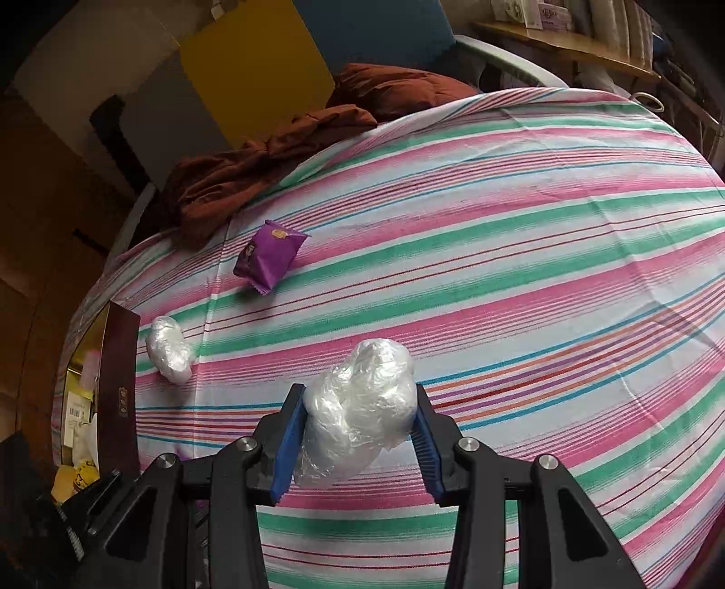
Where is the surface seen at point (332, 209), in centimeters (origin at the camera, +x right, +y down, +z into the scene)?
(-2.2, -9.9, 24.3)

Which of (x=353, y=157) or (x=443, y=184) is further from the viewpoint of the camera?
(x=353, y=157)

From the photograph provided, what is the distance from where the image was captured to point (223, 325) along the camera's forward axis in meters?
0.23

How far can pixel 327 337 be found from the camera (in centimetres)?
19.0

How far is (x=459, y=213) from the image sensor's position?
195mm

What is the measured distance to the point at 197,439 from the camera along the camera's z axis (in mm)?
187

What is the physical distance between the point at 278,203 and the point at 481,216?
0.21 meters

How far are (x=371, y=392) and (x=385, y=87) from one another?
1.625ft

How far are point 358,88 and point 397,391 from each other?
20.74 inches

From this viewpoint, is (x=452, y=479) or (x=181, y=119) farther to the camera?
(x=181, y=119)

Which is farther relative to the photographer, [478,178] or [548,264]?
[478,178]

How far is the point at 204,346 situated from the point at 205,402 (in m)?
0.05

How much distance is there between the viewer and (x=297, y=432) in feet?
0.30

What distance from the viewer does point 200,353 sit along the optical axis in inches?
8.83

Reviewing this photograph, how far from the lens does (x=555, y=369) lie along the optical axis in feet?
0.42

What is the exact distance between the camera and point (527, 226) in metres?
0.17

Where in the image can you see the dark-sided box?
[119,390]

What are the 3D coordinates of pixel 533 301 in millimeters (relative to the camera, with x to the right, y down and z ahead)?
(111, -9, 150)
